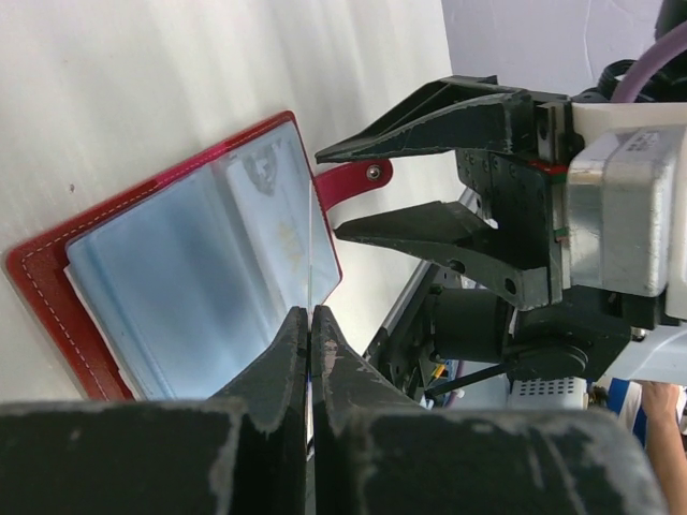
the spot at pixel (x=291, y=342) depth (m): 0.108
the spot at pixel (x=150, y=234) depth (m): 0.156
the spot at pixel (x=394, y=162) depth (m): 0.369
